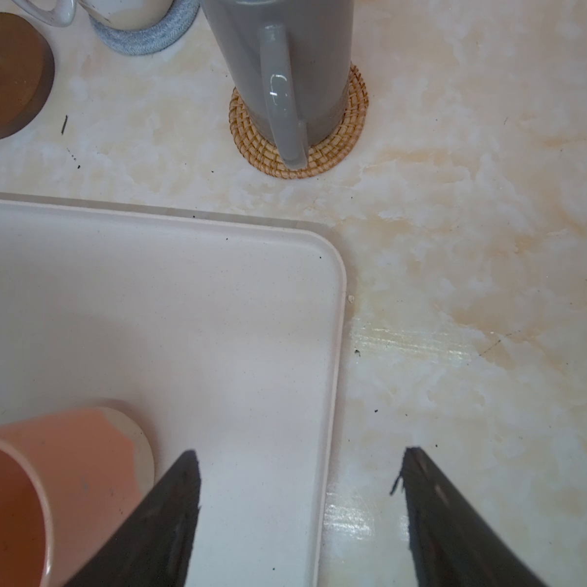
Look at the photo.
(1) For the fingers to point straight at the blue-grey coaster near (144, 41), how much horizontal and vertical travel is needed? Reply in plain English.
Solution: Move the gripper 5.0 inches to the left and 5.1 inches up.
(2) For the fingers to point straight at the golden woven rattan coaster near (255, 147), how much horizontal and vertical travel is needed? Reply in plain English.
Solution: Move the gripper 1.2 inches to the left and 2.3 inches up.
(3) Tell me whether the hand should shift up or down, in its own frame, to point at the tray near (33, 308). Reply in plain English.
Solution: In the end effector's frame, pointing straight at the tray near (33, 308) requires the gripper to move down.
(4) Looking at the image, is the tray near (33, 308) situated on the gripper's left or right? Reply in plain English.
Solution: The tray? left.
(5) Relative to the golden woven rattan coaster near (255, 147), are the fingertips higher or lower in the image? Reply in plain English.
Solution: In the image, the fingertips appear lower than the golden woven rattan coaster near (255, 147).
